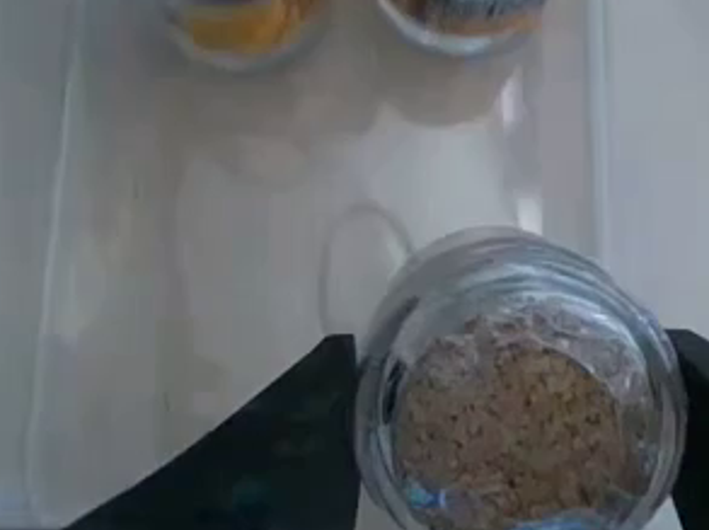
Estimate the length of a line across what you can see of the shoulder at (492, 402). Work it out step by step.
Physical size ≈ 3.8 cm
Opposite edges: (356, 402), (686, 402)
Size in the image = 686 - 356 = 330 px
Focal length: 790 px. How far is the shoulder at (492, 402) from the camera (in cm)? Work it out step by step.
Distance = focal length * physical size / size in the image = 790 * 3.8 / 330 = 9.1 cm
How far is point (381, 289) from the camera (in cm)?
16.8
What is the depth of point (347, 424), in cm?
8.8
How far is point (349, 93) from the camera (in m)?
0.176
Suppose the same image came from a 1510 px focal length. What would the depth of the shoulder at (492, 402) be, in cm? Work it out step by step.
Distance = focal length * physical size / size in the image = 1510 * 3.8 / 330 = 17.4 cm
